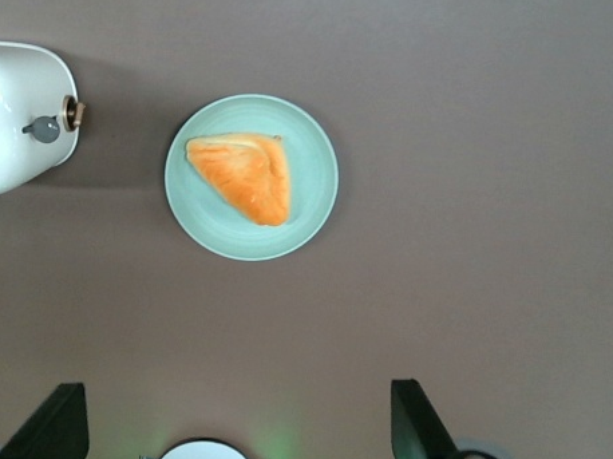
To increase the gap between the triangular pastry and the small grey button at pixel [44, 126] by moving only the triangular pastry, do I sweep it right or left in the image? Right
Which appears later when sweeping across the photo from right to left, the small grey button at pixel [44, 126] or the triangular pastry? The small grey button
If each had a box made to fit it snugly and you swapped their boxes, which would rattle around loosely, the triangular pastry or the pale green plate at pixel [313, 213]? The triangular pastry
